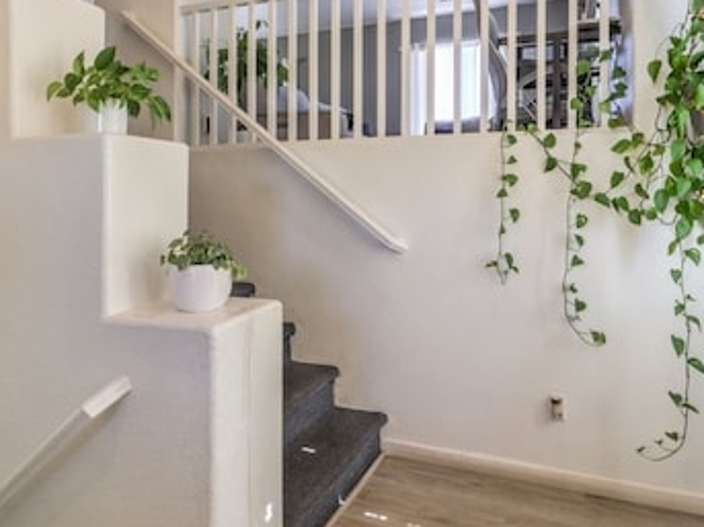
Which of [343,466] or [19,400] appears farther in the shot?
[343,466]

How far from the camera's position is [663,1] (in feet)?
6.71

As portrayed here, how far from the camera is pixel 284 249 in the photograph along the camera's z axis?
9.15ft

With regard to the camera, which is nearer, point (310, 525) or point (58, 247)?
point (58, 247)

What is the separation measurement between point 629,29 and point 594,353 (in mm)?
1339

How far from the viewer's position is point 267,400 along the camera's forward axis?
1615 millimetres

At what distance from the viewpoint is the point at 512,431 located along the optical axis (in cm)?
248

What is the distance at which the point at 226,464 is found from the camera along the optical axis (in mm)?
1437

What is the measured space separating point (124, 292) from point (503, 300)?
1.56 metres

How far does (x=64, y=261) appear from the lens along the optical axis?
153 cm

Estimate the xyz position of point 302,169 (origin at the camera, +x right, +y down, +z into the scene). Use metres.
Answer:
(-0.23, -0.44, 2.51)

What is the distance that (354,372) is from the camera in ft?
8.92

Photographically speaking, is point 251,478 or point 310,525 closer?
point 251,478

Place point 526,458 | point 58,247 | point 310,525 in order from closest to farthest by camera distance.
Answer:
point 58,247 < point 310,525 < point 526,458

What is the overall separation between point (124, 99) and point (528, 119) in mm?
1752

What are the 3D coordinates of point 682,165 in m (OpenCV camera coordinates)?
(1.17, -0.36, 1.96)

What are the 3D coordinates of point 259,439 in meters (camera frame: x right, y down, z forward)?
(-0.25, 0.47, 1.58)

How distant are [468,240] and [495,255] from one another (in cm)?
13

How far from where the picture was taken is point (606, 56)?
2170 mm

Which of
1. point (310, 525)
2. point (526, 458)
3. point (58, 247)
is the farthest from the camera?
point (526, 458)

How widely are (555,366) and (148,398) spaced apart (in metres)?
1.64

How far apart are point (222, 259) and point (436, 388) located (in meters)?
1.38

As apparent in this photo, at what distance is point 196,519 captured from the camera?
4.72ft
